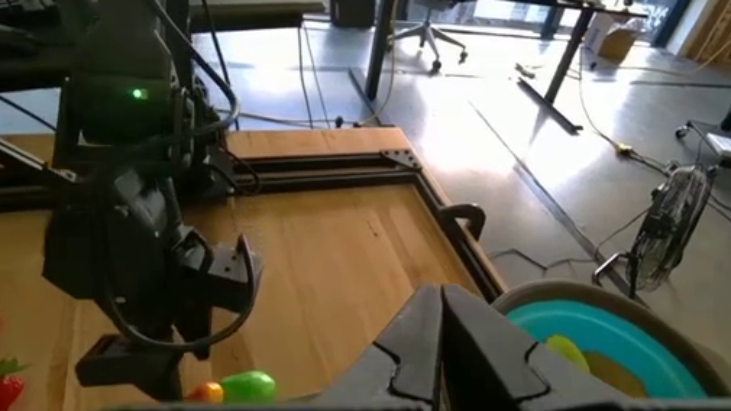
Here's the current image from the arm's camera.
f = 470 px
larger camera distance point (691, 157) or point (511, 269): point (691, 157)
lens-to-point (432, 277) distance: 0.7 m
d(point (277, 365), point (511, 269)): 1.6 m
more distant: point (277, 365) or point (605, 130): point (605, 130)
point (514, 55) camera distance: 4.1 m
